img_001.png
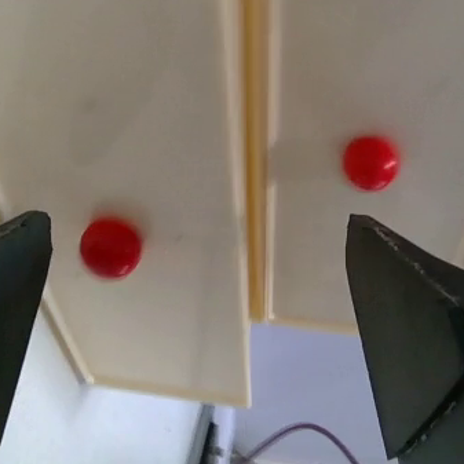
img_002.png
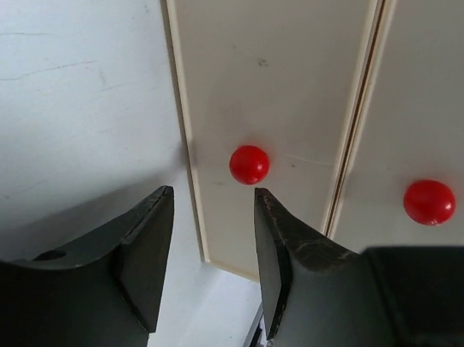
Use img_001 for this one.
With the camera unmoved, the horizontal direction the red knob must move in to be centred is right.
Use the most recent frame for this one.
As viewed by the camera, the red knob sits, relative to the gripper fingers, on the right.
